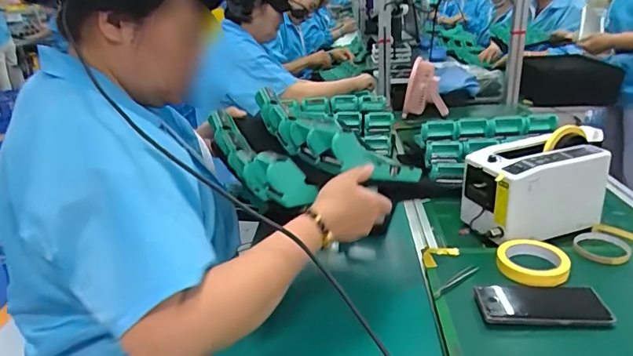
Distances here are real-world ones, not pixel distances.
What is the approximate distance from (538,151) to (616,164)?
3.830 feet

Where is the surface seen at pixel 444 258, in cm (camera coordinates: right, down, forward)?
(21.5, 13.6, 77.5)

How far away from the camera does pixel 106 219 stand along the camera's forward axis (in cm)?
50.1

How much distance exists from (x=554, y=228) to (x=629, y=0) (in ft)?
4.326

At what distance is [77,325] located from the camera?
621 mm

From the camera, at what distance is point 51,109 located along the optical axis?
57.2 cm

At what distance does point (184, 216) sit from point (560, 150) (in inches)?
26.90

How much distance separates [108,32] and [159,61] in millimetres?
74

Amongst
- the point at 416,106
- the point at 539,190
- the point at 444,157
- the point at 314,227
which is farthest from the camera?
the point at 416,106

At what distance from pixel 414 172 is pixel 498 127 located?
1.706ft

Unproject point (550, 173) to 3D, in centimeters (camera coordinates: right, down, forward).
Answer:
(39.5, -0.7, 77.7)

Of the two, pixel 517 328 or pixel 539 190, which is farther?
pixel 539 190

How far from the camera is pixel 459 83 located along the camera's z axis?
176.8 cm

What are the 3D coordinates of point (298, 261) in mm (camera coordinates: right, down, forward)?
(-21, 94, 514)

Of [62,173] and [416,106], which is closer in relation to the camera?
[62,173]

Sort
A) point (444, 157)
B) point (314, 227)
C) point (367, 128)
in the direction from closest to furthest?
point (314, 227)
point (444, 157)
point (367, 128)

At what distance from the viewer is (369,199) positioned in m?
0.601

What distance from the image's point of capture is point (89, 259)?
498 millimetres

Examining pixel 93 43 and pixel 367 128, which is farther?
pixel 367 128

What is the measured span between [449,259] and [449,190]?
0.302 m

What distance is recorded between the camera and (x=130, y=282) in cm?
49.8

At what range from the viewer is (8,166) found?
0.545 metres

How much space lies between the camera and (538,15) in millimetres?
2567
